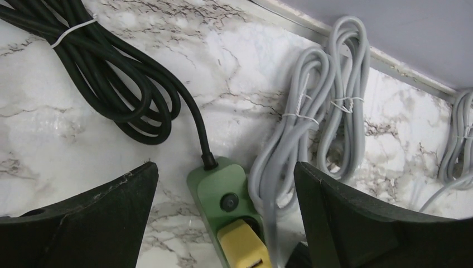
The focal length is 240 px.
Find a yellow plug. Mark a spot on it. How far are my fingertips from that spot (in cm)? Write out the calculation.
Where the fingertips would meet: pixel (227, 167), depth ≈ 14.9 cm
Yellow plug: pixel (244, 248), depth ≈ 17.1 cm
Forward = object depth − fingertip depth = 17.1 − 14.9 = 2.2 cm
Right of the fingertips ≈ 1.1 cm
Down from the fingertips ≈ 6.0 cm
Total distance = √(forward² + right² + down²) = √(2.2² + 1.1² + 6.0²) = 6.5 cm
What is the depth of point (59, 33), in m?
0.150
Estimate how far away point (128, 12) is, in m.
0.186
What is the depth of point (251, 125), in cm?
24.3
